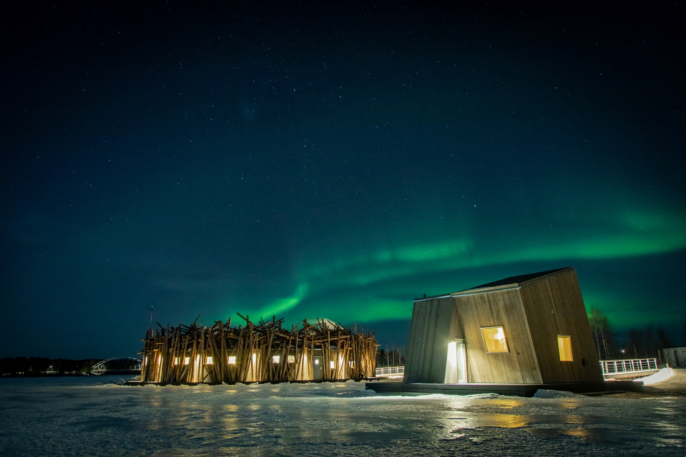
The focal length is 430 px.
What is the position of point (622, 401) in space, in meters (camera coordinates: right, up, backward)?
(8.44, -5.22, -13.09)

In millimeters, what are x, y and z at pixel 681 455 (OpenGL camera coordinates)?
(4193, -2815, -5379)

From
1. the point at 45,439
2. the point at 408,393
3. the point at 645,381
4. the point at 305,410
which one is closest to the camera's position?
the point at 45,439

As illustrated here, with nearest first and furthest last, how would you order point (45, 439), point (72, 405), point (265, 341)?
1. point (45, 439)
2. point (72, 405)
3. point (265, 341)

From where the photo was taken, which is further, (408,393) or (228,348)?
(228,348)

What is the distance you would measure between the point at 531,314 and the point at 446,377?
4.37 meters

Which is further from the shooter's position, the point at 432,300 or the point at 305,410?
the point at 432,300

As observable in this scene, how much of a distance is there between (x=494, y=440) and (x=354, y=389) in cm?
1609

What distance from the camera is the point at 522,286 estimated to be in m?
17.3

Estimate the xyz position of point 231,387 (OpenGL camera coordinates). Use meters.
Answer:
(-6.48, -9.25, -25.19)

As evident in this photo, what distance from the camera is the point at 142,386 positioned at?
31203 mm

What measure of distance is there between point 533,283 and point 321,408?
10.6 metres

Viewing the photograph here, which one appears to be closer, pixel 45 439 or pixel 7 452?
pixel 7 452

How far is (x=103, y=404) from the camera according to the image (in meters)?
15.4

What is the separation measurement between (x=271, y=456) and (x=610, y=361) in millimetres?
36341

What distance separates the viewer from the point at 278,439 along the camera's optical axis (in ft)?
22.8

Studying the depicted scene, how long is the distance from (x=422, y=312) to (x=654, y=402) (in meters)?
9.52

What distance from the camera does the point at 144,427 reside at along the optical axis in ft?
29.0

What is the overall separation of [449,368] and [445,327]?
68.6 inches

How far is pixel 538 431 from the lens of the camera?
24.3ft

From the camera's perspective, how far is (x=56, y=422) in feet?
33.2

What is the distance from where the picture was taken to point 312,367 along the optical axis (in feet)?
106

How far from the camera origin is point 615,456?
5.30 m
